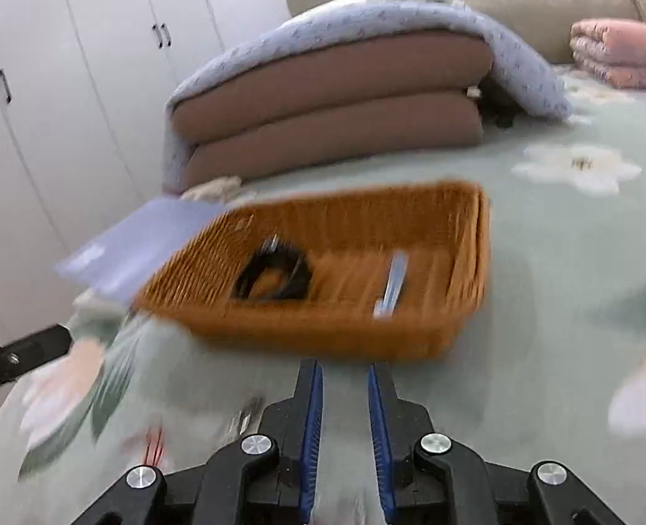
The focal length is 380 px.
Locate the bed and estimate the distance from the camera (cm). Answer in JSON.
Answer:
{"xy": [563, 297], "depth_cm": 24.9}

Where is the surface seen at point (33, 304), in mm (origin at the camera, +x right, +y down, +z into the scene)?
(-931, 123, 950)

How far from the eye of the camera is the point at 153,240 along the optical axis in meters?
0.524

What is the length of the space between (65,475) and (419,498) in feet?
1.086

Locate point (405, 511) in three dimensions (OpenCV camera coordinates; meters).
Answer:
(0.015, 0.047, 0.059)

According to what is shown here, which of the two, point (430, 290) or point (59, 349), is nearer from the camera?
point (59, 349)

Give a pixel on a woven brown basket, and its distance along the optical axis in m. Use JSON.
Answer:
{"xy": [347, 330], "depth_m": 0.211}

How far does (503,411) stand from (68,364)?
18.38 inches

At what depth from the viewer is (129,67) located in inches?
51.45

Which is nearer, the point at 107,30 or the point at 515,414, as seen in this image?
the point at 515,414

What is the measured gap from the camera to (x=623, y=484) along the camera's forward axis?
0.123 metres

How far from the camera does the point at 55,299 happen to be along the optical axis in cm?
102.9

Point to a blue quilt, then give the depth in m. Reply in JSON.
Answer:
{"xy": [396, 22], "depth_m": 0.540}

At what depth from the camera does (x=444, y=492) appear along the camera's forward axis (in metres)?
0.059

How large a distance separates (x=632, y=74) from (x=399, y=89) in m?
0.841

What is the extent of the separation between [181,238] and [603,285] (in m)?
0.519

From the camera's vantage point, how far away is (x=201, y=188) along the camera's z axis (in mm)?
648

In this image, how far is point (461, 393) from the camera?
215mm

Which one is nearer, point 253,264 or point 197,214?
point 253,264

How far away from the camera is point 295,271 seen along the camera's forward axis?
0.304 m
